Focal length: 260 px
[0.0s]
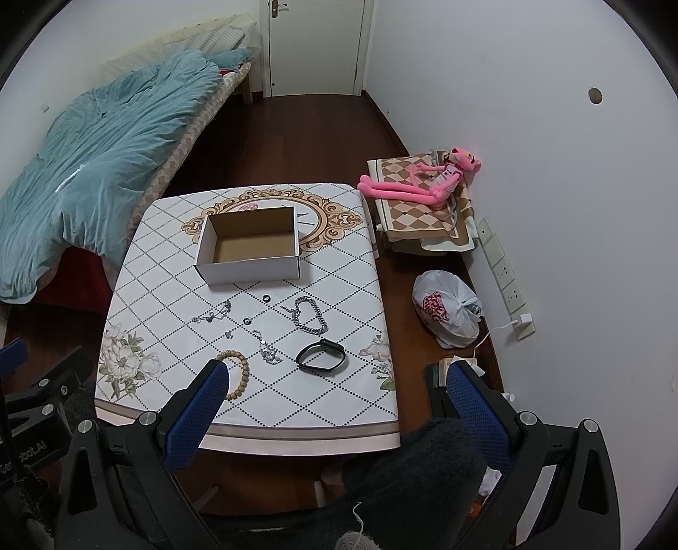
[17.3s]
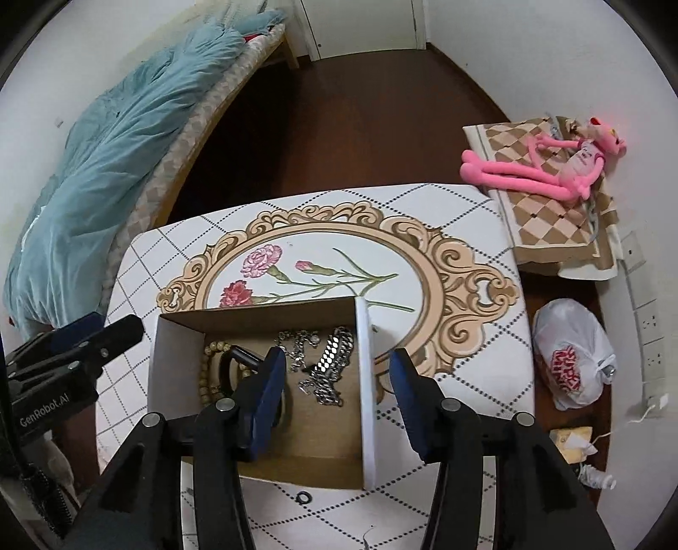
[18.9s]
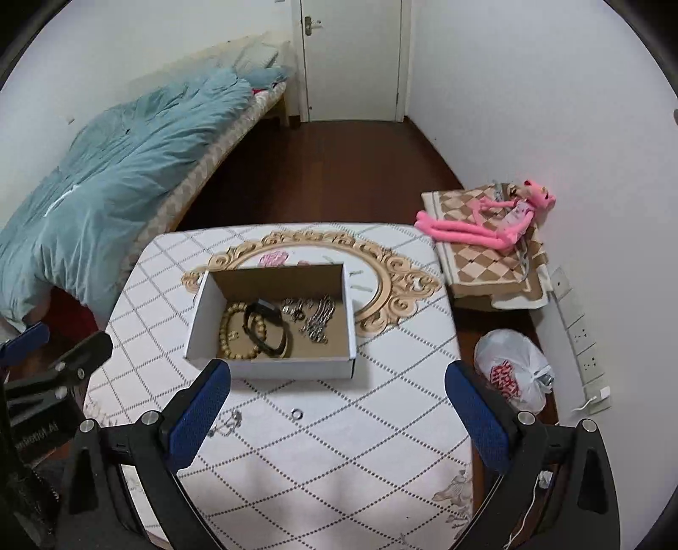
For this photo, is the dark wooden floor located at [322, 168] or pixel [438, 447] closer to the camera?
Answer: Pixel [438, 447]
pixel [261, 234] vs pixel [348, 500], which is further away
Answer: Pixel [261, 234]
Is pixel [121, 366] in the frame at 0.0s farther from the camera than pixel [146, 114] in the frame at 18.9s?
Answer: No
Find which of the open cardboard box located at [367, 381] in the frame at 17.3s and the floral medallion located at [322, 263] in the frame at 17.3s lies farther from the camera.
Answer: The floral medallion
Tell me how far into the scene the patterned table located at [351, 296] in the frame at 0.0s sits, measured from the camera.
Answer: 46.4 centimeters
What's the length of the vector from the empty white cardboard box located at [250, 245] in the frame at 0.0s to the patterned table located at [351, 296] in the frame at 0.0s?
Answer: 22.4 centimeters
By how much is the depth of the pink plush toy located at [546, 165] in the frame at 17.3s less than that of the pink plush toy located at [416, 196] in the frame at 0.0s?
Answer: 44.5 centimeters
